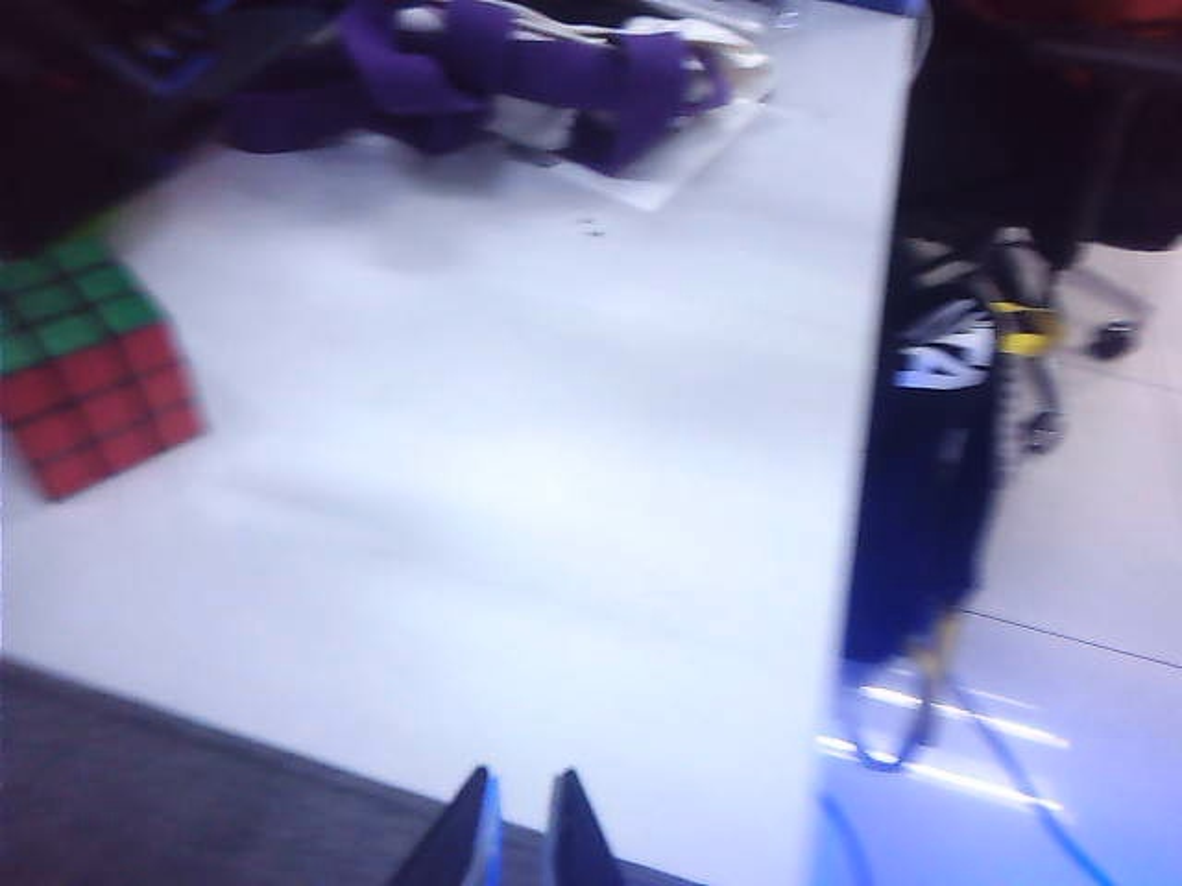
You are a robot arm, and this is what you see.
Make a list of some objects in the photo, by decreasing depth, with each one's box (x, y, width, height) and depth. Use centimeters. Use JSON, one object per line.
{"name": "office chair", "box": [898, 0, 284, 452], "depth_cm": 110.4}
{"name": "purple strap", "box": [227, 0, 503, 174], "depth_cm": 38.7}
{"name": "rubik's cube", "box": [0, 238, 201, 260], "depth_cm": 27.6}

